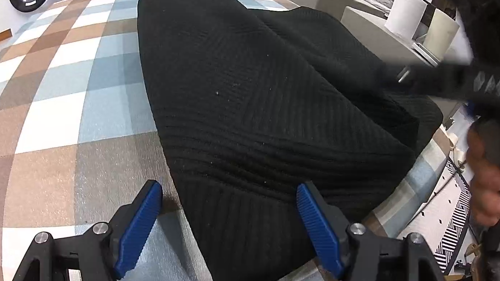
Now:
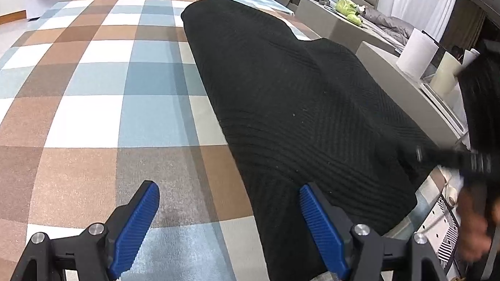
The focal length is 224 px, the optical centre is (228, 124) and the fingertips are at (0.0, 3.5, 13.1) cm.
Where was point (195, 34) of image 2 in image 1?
[146, 22]
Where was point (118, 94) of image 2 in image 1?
[81, 91]
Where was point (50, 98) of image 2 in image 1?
[21, 107]
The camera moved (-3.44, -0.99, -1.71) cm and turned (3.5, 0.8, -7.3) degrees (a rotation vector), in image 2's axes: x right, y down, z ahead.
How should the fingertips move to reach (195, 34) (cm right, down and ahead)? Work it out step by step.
Match in image 1: (146, 22)
Lens distortion: too large to triangulate
Estimated depth ≈ 26.6 cm
Right of the camera ≈ -4.2 cm
Down from the camera ≈ -11.4 cm
Offset = (right, down, depth) - fingertips = (-4.2, -11.4, 26.6) - (0.0, 3.5, 13.1) = (-4.2, -14.9, 13.5) cm
Is that point where the fingertips would close? no
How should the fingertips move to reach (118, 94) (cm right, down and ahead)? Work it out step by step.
Match in image 1: (81, 91)
Lens distortion: too large to triangulate
Estimated depth ≈ 20.6 cm
Right of the camera ≈ -11.2 cm
Down from the camera ≈ -3.0 cm
Offset = (right, down, depth) - fingertips = (-11.2, -3.0, 20.6) - (0.0, 3.5, 13.1) = (-11.2, -6.5, 7.5) cm
Is that point where the fingertips would close? no
